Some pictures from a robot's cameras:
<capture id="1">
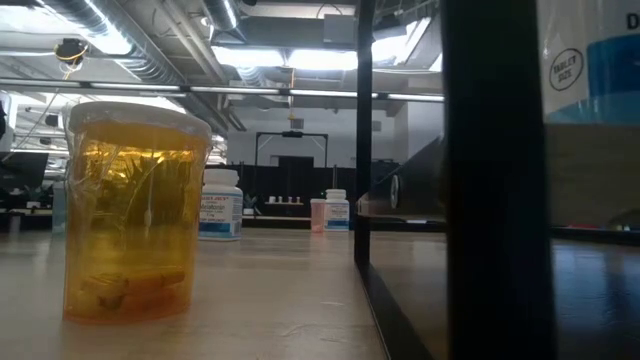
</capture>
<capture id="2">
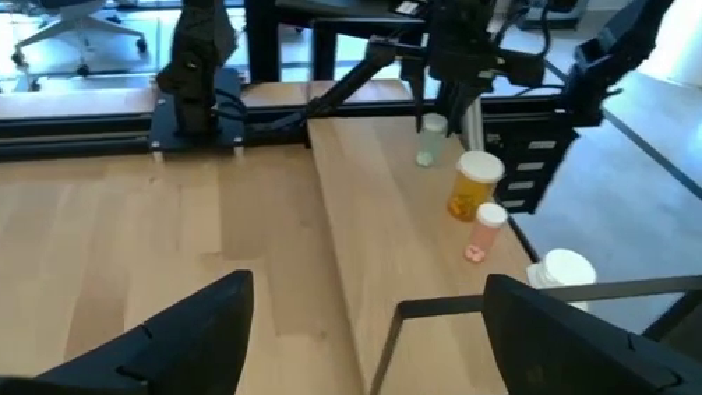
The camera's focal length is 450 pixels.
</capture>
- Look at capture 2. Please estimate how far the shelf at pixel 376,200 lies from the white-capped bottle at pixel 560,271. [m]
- 0.22 metres
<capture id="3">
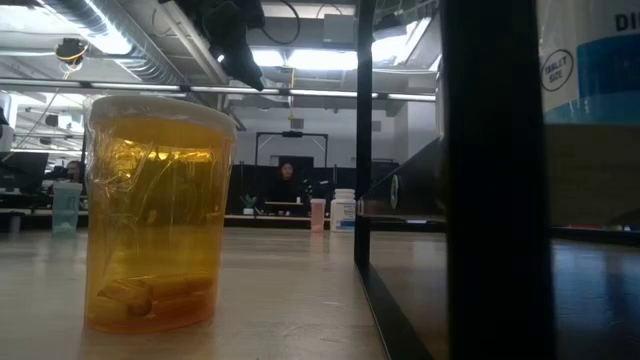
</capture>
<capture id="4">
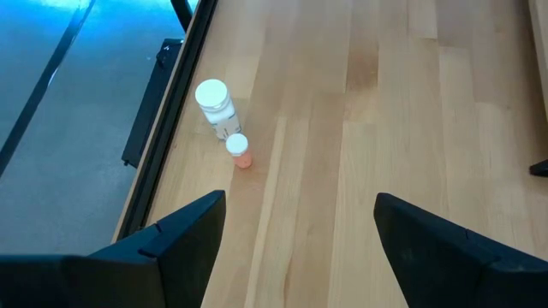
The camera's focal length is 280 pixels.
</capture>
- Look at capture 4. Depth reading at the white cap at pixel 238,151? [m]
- 0.32 metres
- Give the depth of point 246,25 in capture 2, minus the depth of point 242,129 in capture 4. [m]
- 0.55 metres
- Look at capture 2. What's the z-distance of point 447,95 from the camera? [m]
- 0.59 metres
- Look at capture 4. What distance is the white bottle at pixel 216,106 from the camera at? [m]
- 0.33 metres
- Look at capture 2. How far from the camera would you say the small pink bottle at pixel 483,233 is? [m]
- 0.43 metres
